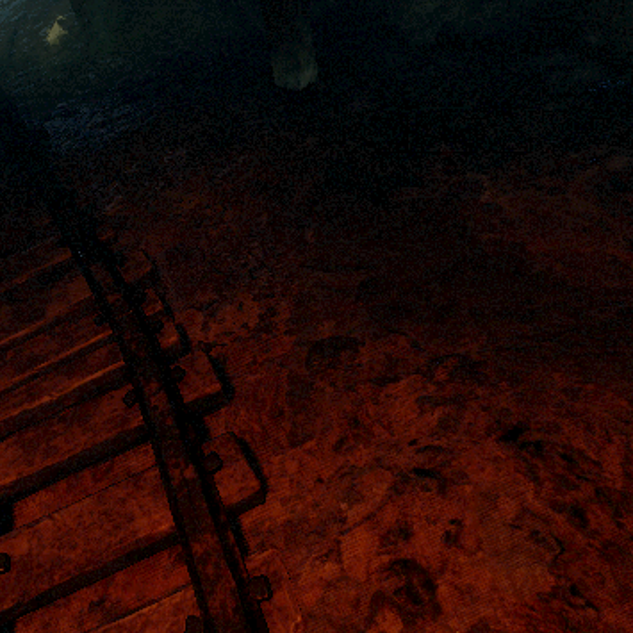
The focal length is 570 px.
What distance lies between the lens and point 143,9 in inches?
190

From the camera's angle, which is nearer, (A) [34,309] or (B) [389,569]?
(B) [389,569]

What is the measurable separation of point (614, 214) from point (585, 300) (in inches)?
20.0

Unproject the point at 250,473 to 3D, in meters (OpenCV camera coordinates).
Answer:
(-0.22, 0.49, 1.82)

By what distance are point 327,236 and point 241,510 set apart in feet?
4.76

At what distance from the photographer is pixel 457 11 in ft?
12.4

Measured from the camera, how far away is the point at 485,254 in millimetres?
2620

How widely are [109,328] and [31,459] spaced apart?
2.05 ft

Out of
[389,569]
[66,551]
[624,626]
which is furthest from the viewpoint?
[66,551]

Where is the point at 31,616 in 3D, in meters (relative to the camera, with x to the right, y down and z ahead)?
(-0.87, 0.91, 1.67)

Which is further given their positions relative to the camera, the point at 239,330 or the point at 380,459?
the point at 239,330

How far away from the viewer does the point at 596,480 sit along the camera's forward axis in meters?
1.64

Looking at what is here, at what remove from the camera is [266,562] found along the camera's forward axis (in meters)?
1.62

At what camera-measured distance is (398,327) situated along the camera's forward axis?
7.62ft

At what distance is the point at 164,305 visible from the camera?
2.59 m

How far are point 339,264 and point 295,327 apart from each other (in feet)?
1.38

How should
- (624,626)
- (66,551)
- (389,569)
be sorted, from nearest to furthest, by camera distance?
(624,626) → (389,569) → (66,551)

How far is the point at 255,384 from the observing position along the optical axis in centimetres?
224

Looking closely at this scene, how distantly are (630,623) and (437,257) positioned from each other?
153cm

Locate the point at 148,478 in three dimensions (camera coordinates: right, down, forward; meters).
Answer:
(-0.56, 0.53, 1.83)

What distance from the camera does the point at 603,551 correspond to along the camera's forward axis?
1539 mm

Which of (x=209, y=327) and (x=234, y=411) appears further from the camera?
(x=209, y=327)

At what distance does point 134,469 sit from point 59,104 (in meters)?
3.61
